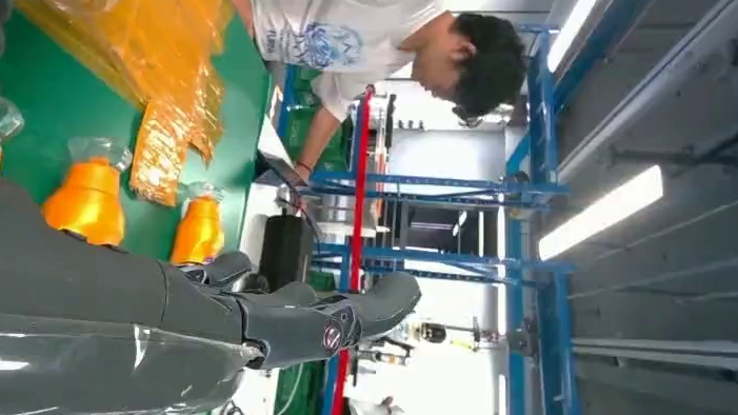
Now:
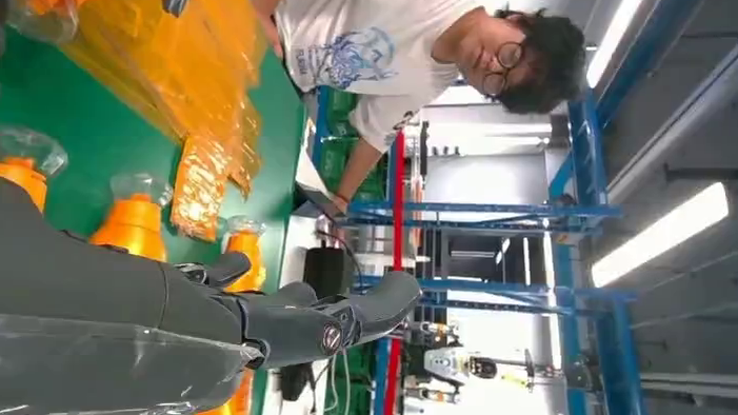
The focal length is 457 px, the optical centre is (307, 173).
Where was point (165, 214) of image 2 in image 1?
[124, 178]
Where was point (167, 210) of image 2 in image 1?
[127, 174]
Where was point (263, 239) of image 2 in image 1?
[223, 205]
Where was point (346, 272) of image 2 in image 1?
[306, 239]
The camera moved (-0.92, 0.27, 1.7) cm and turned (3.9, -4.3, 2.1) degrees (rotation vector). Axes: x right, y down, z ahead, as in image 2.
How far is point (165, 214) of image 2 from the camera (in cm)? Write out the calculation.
Same point in image 1: (124, 178)
Lens distortion: small
Without the rotation = (124, 178) rotated by (-3.9, 4.3, -2.1) degrees = (163, 215)
Shift in x = 163 - 165 = -2 px, too small to triangulate
Estimated depth ≈ 56.6 cm
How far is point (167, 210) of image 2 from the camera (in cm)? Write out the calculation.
Same point in image 1: (127, 174)
Lens distortion: small
Without the rotation = (127, 174) rotated by (-3.9, 4.3, -2.1) degrees = (166, 211)
Shift in x = 166 - 167 = -1 px, too small to triangulate
Estimated depth ≈ 57.2 cm
